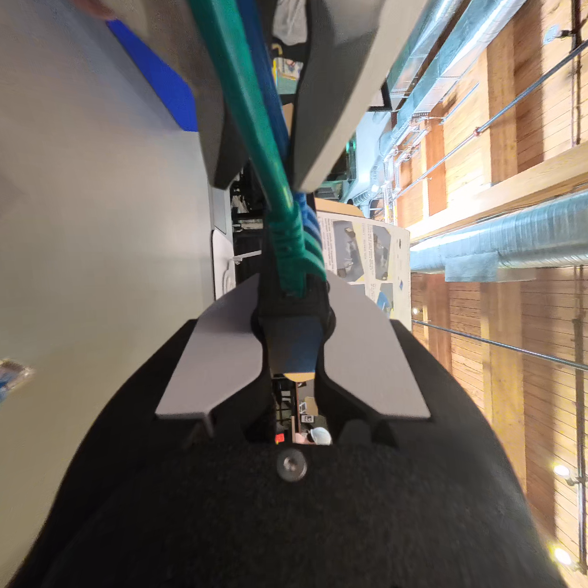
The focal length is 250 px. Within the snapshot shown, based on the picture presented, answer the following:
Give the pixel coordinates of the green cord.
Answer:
[242, 95]

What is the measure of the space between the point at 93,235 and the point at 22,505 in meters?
0.149

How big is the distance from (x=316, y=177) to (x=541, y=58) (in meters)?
4.174

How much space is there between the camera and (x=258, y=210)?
2.559 meters

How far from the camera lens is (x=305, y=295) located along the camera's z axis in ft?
0.272

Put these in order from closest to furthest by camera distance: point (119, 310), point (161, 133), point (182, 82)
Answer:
point (119, 310)
point (182, 82)
point (161, 133)

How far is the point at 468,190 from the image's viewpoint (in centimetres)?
353.2

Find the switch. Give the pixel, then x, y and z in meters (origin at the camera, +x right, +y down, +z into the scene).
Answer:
(291, 340), at (-0.001, 0.017, 0.089)

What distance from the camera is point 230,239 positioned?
59.1 centimetres

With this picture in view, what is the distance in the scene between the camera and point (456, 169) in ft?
12.373

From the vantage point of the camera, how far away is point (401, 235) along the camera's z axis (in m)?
0.646

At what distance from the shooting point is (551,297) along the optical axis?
8.230ft

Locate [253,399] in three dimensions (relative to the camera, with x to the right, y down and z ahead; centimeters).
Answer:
(-1.2, 3.0, 7.0)

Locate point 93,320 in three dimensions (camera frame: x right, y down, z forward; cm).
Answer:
(-13.3, 1.8, 16.3)

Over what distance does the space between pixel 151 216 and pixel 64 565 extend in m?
0.258

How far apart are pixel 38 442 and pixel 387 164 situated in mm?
5745

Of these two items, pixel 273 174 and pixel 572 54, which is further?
pixel 572 54

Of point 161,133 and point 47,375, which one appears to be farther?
point 161,133

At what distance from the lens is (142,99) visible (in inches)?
9.41
